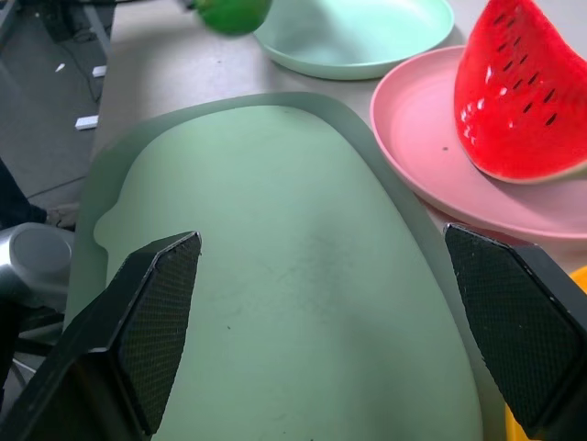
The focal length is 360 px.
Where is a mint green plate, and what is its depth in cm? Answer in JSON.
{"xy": [323, 39], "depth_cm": 35.9}
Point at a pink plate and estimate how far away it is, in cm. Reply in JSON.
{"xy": [413, 119], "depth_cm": 27.0}
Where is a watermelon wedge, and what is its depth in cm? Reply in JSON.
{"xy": [520, 86], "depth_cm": 20.8}
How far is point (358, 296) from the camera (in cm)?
19.1
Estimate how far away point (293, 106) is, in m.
0.29
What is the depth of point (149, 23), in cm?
42.0
